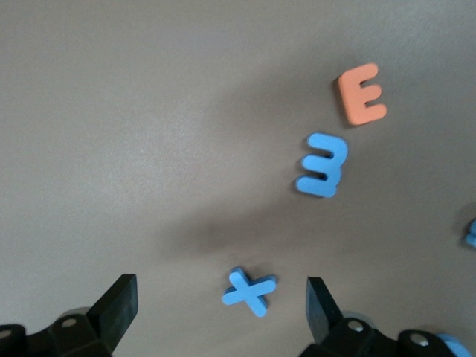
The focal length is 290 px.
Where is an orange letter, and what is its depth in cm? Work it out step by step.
Position in the image: (355, 96)
Endpoints: (356, 67), (368, 122)
Size in pixels = sqrt((368 - 356)^2 + (122 - 67)^2) = 56 px
True size: about 3.2 cm
Distance from the camera = focal length * true size / size in pixels = 290 * 3.2 / 56 = 16.6 cm
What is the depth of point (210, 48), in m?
0.174
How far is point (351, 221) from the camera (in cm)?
18.8
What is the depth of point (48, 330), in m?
0.101
